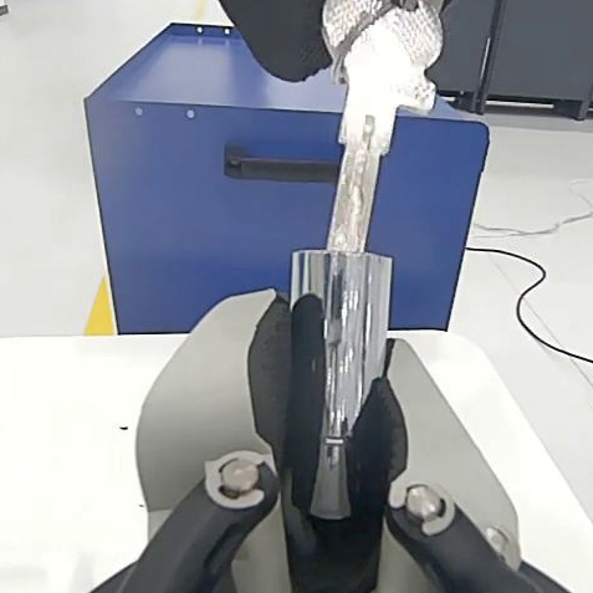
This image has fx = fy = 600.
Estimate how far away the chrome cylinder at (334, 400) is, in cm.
10.7
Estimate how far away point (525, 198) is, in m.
2.860
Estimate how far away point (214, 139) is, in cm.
58.9
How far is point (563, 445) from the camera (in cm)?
144.6
